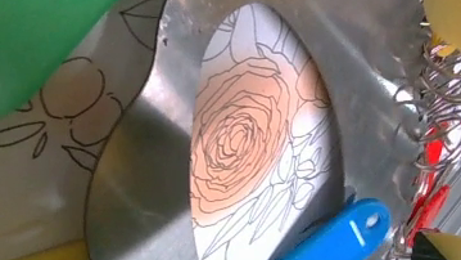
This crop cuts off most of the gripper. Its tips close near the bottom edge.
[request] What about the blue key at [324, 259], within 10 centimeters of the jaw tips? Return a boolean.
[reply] true
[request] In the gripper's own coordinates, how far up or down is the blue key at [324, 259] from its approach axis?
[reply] 4.3 centimeters down
